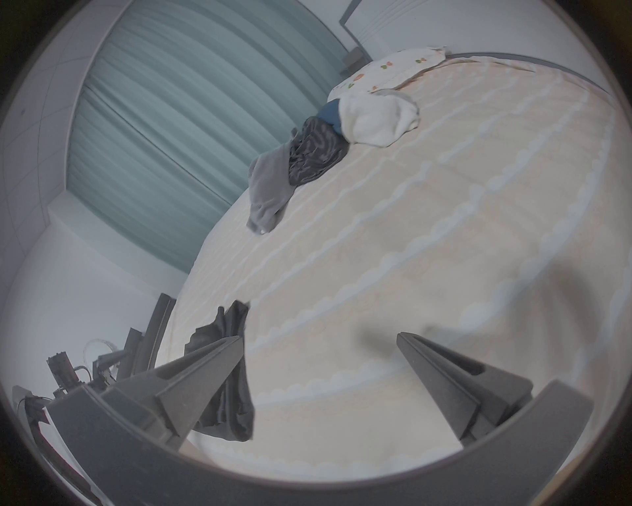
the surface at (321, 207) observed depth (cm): 29
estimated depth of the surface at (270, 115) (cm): 109
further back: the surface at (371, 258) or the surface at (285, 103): surface at (285, 103)
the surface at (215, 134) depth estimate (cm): 112
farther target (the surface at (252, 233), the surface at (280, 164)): surface at (252, 233)
